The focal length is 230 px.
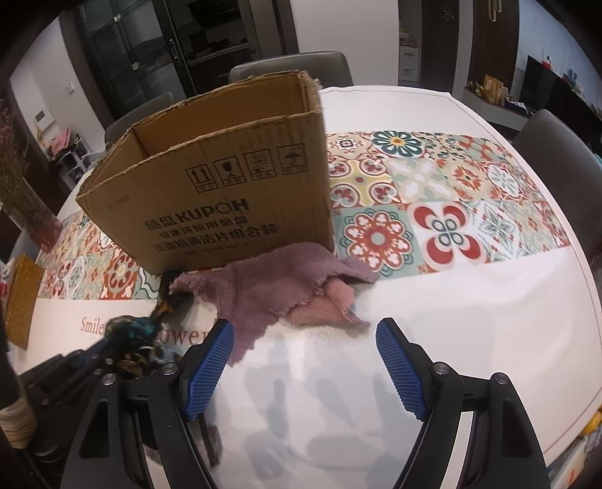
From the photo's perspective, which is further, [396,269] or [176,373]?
[396,269]

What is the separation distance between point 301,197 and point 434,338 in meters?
0.174

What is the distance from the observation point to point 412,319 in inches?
7.79

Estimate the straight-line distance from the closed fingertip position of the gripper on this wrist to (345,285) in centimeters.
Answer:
6.9

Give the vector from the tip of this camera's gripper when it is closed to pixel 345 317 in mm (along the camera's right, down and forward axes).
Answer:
(31, 9, 49)

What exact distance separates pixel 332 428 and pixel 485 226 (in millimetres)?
297

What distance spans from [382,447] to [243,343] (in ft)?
0.531

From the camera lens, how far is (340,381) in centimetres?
18.0

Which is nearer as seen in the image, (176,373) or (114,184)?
(176,373)

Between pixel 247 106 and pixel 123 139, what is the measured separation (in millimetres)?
166

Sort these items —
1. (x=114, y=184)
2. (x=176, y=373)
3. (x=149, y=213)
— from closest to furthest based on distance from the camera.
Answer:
(x=176, y=373) < (x=114, y=184) < (x=149, y=213)

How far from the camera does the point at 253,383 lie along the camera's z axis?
0.186 m

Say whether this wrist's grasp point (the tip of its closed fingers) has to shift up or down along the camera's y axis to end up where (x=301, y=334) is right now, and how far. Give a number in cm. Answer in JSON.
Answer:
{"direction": "down", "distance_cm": 3.3}

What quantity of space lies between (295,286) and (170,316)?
0.158 m

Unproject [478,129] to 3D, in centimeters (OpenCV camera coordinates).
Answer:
(41.5, -30.9, 36.9)

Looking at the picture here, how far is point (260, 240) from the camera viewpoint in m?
0.213

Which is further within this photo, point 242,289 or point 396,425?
point 242,289

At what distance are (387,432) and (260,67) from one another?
2.755 feet

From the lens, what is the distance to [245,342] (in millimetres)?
207

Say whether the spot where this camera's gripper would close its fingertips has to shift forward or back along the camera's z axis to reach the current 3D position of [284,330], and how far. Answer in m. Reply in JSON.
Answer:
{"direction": "forward", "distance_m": 0.081}

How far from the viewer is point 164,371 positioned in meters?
0.072

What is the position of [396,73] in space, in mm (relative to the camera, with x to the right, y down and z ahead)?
(573, -1164, 1020)

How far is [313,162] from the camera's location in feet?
0.473

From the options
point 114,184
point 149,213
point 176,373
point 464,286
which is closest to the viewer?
point 176,373

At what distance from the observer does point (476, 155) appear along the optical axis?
31.4 centimetres

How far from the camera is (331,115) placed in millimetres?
422

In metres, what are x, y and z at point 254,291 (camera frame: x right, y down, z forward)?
(-0.048, 0.031, 0.217)
